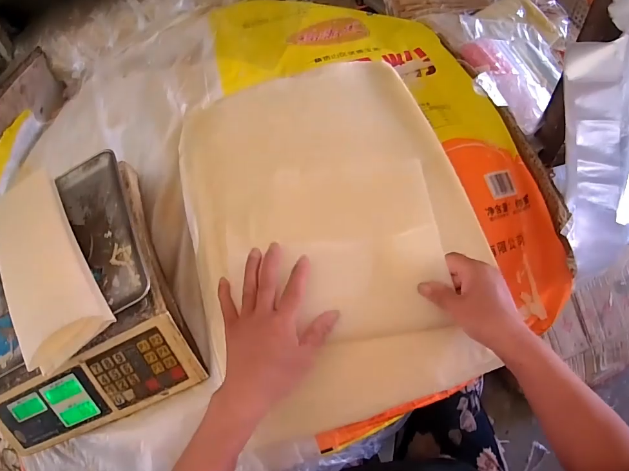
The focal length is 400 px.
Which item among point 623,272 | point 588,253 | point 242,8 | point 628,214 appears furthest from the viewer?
point 623,272

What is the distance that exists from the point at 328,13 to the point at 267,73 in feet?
0.80

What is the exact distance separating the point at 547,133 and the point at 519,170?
7.1 cm

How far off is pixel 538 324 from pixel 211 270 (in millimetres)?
448

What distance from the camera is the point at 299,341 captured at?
363mm

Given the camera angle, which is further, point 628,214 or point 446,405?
point 446,405

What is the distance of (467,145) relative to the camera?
1.778ft

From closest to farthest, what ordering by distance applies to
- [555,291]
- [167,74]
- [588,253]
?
[588,253] → [555,291] → [167,74]

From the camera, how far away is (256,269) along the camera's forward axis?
1.348 feet

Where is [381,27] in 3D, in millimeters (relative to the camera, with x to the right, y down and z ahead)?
(129, -417, 709)

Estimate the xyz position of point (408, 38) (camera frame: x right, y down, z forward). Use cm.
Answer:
(17.4, -37.8, 67.8)

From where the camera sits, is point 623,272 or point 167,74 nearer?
point 167,74

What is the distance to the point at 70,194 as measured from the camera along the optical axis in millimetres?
468

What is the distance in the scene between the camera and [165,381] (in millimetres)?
426

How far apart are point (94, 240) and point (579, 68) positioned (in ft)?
1.93

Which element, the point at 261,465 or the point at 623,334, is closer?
the point at 261,465

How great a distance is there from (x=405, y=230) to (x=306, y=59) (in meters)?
0.40

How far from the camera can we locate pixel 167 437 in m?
0.40

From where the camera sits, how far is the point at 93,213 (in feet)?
1.48

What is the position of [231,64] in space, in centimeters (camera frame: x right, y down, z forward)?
(-15.2, -31.2, 66.8)

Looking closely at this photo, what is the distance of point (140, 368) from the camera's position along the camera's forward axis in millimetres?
414

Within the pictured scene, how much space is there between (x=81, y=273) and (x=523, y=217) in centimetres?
56.9

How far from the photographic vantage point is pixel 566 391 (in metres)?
0.28
